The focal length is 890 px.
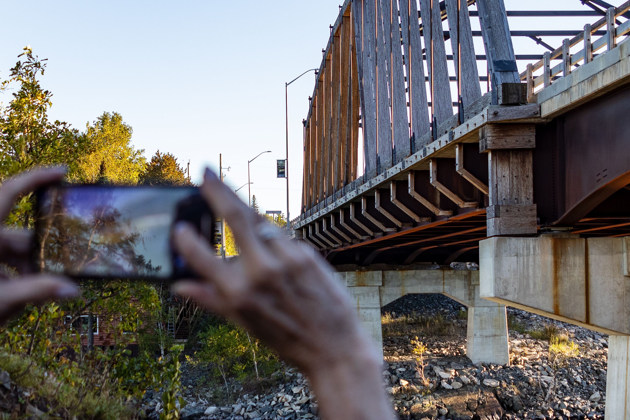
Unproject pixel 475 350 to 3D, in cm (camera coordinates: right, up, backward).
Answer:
(879, -773, -4874)

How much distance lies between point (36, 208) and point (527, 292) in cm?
1743

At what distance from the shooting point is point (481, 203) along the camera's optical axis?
2078 cm

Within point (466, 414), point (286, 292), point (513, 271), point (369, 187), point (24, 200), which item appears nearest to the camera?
point (286, 292)

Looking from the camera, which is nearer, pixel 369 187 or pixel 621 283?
pixel 621 283

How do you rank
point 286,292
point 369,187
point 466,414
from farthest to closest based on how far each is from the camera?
point 466,414, point 369,187, point 286,292

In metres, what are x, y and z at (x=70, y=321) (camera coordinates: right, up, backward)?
(-2.94, -1.34, -10.61)

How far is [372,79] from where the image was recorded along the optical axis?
113 ft

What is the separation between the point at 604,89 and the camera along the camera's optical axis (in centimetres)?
1492

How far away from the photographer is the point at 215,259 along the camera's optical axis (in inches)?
53.6

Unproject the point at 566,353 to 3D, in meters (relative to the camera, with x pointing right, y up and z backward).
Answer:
(14.16, -8.13, -50.22)

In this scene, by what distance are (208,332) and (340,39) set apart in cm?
1622

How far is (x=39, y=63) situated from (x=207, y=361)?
36841 millimetres

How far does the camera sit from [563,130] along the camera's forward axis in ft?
57.3

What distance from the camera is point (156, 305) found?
10.3 metres

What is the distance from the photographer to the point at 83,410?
29.8ft

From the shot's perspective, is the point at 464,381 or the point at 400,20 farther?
the point at 464,381

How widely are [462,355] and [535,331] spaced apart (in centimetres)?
622

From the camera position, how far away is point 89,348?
10771 mm

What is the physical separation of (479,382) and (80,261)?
45.0 meters

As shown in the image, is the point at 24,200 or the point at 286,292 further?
the point at 24,200

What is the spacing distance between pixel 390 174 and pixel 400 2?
752 centimetres

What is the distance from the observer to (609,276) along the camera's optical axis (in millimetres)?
18831
